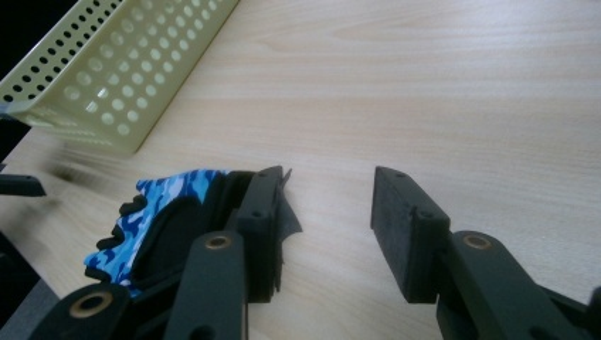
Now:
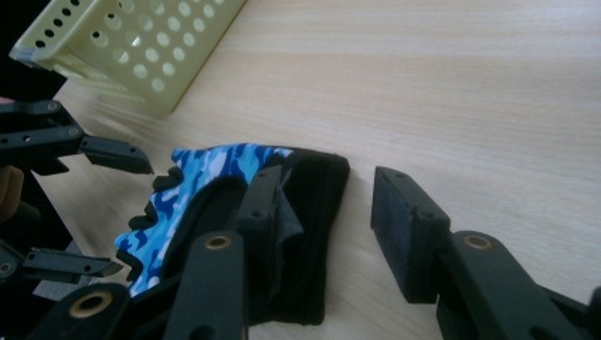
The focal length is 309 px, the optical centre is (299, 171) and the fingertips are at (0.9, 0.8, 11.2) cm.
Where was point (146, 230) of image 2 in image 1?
[114, 248]
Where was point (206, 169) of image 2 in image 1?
[166, 193]
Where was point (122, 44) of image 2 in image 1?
[91, 96]
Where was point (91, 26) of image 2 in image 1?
[65, 82]
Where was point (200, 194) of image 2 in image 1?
[161, 214]
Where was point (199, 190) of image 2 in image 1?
[160, 210]
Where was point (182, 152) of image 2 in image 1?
[145, 181]
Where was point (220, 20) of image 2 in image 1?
[178, 74]
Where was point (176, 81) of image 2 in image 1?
[140, 125]
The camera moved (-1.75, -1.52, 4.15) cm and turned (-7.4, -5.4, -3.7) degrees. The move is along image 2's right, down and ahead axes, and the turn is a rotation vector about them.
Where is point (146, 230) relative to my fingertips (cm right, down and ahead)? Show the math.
Match in image 1: (114, 248)
Lens distortion: small
Without the rotation = (114, 248) rotated by (7.4, 5.4, 3.7) degrees = (152, 194)
Shift in y = 194 − 230 = -36 px
Pixels from centre = 194 − 171 = 23 px
Depth = (focal length × move down − pixels from centre × move ahead) / shift = (309 × (-1.52) − 23 × 4.15) / (-36) = (-469.68 − 95.45) / (-36) = -565.13 / (-36) = 15.7 cm
Right of the camera = (x − centre x) × depth / focal length = (146 − 299) × 15.7 / 309 = -7.8 cm
Down from the camera = (y − centre y) × depth / focal length = (230 − 171) × 15.7 / 309 = 3.0 cm
From the fingertips = (right, down, depth) − fingertips = (-7.8, 3.0, 15.7) − (0.9, 0.8, 11.2) = (-8.7, 2.2, 4.5) cm
Between the fingers? no
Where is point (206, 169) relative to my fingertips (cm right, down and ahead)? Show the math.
Match in image 1: (166, 193)
Lens distortion: small
Without the rotation = (166, 193) rotated by (7.4, 5.4, 3.7) degrees = (199, 146)
Shift in y = 146 − 169 = -23 px
Pixels from centre = 146 − 171 = -25 px
Depth = (focal length × move down − pixels from centre × move ahead) / shift = (309 × (-1.52) − (-25) × 4.15) / (-23) = (-469.68 − (-103.75)) / (-23) = -365.93 / (-23) = 15.9 cm
Right of the camera = (x − centre x) × depth / focal length = (206 − 299) × 15.9 / 309 = -4.8 cm
Down from the camera = (y − centre y) × depth / focal length = (169 − 171) × 15.9 / 309 = -0.1 cm
From the fingertips = (right, down, depth) − fingertips = (-4.8, -0.1, 15.9) − (0.9, 0.8, 11.2) = (-5.7, -0.9, 4.7) cm
Between the fingers? no
